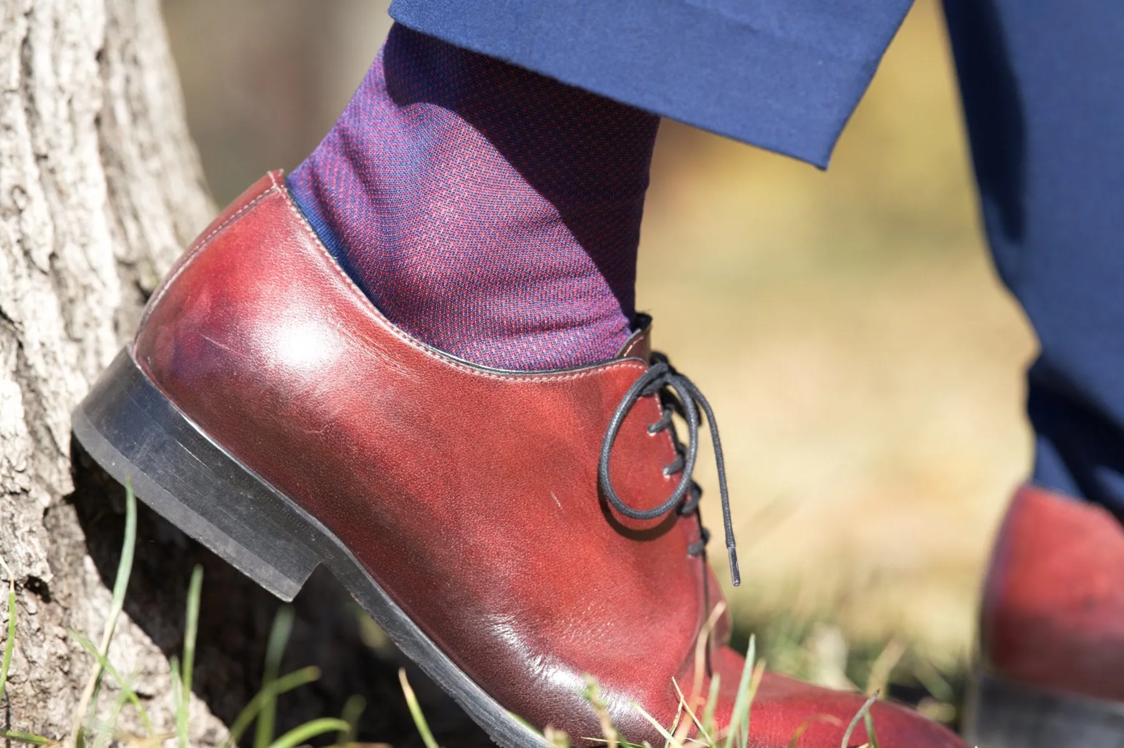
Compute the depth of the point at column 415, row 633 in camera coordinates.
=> Maybe 45.7 cm.
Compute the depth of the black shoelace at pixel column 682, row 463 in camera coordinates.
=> Maybe 48.0 cm.
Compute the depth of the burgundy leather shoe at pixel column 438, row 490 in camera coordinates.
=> Maybe 45.2 cm.
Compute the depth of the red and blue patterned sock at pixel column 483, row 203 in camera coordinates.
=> Maybe 44.3 cm.
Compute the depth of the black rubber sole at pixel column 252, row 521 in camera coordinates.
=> Maybe 45.3 cm.
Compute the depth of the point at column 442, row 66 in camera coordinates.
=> Maybe 43.9 cm.
